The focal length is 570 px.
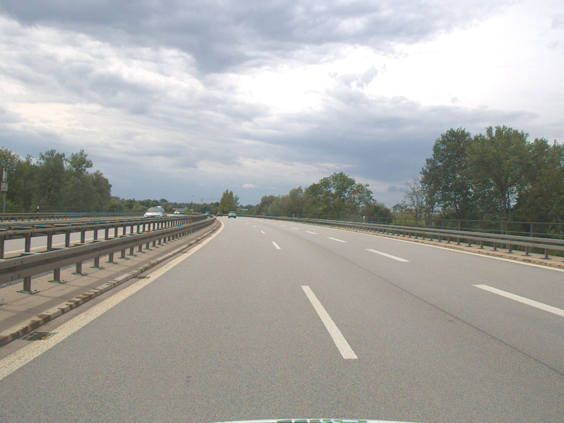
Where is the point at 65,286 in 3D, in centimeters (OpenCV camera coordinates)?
(-389, 128, 1028)

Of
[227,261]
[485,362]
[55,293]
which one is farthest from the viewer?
[227,261]

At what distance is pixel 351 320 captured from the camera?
8.10 meters

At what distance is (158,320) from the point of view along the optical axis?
8054 millimetres

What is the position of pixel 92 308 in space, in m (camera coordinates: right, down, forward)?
(-2.94, 1.44, 8.91)

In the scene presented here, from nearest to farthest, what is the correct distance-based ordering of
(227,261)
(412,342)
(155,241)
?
1. (412,342)
2. (227,261)
3. (155,241)

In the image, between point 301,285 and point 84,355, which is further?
point 301,285

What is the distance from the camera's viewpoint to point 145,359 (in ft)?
19.5

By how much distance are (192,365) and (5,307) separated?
3.81m

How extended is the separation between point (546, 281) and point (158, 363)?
10.1 metres

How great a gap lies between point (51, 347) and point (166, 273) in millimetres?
7619

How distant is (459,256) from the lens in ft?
65.0

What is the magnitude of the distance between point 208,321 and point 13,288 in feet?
11.8

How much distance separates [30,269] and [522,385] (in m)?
6.72

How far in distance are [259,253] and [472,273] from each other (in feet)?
28.1

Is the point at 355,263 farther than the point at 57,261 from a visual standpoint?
Yes

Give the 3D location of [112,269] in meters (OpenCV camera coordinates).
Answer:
(-3.96, 1.29, 13.41)

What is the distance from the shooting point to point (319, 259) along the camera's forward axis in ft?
61.0

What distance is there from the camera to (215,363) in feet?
19.4

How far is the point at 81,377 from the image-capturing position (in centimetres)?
526

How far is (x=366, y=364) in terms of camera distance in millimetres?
5855

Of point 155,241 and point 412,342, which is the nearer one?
point 412,342

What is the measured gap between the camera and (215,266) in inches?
624
